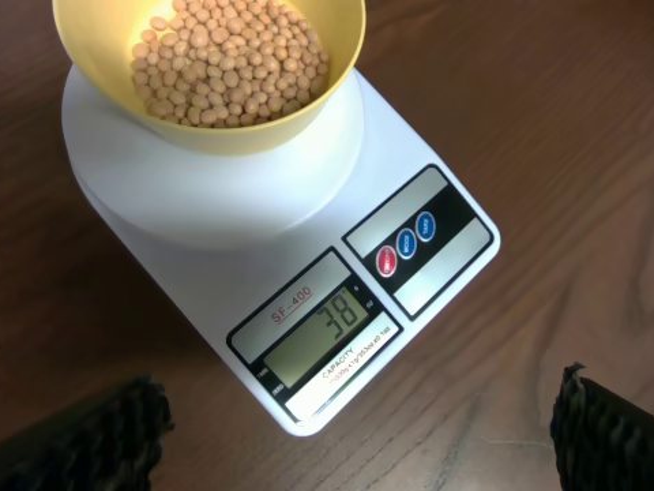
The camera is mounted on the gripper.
In camera coordinates, the spot at pixel x=548, y=452 has a depth of 22.0 centimetres.
Between the bowl @ x=252, y=134 and the scale @ x=198, y=205, the greater distance from the camera belongs to the scale.
In this image, the depth of the spot at pixel x=289, y=435 is roughly 21.5 centimetres.
Ranking the spot at pixel x=647, y=203 and the spot at pixel x=89, y=25 by depth, the farther comes out as the spot at pixel x=647, y=203.
The range from the camera to the spot at pixel x=292, y=57 is 21.3 centimetres.
The real-world distance between the bowl @ x=252, y=134 and the scale @ x=198, y=205 is approximately 5.0 centimetres.
